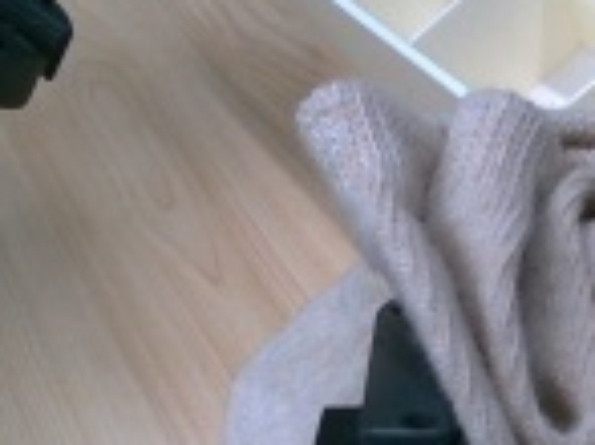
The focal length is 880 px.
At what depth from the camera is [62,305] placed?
13.80 inches

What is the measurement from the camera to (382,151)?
0.085 metres

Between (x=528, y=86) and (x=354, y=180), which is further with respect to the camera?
(x=528, y=86)

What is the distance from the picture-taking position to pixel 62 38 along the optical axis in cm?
28.3

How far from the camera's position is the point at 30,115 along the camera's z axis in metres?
0.437

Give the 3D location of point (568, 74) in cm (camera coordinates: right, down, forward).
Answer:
(9.1, -5.0, 28.8)

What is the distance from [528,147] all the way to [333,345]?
0.103 ft

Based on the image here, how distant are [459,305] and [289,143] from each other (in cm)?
26.4

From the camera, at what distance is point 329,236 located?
0.304 metres

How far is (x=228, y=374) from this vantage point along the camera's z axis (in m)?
0.292

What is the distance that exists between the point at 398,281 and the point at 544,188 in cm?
1.8

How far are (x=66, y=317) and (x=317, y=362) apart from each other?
0.262 meters

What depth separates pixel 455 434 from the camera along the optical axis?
7.2cm

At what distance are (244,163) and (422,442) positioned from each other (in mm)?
281

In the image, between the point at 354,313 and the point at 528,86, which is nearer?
the point at 354,313

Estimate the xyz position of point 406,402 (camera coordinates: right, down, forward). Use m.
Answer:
(0.010, 0.016, 0.075)

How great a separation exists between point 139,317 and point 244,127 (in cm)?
8.6

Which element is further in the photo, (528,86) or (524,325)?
(528,86)

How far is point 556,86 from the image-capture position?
288 millimetres

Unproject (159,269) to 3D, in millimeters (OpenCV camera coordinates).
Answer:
(-49, 18, 336)

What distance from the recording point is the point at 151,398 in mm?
302
